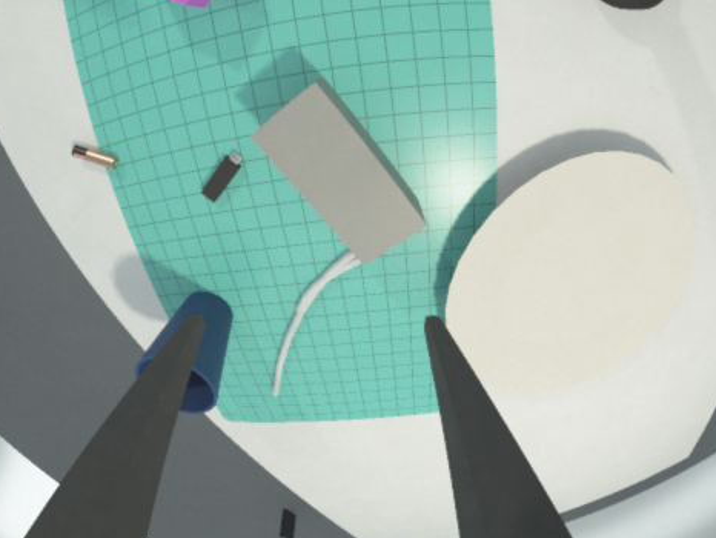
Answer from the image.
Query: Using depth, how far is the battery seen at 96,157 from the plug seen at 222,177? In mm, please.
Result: 111 mm.
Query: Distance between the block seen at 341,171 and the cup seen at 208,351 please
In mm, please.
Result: 169 mm.
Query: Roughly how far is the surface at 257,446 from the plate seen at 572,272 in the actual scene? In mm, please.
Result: 439 mm.
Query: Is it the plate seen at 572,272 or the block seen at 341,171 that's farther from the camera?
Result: The plate.
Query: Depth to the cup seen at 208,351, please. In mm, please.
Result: 281 mm.
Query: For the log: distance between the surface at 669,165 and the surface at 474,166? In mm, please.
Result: 192 mm.
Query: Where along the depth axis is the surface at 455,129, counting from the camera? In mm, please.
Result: 257 mm.
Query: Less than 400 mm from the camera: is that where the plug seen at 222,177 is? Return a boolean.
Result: True
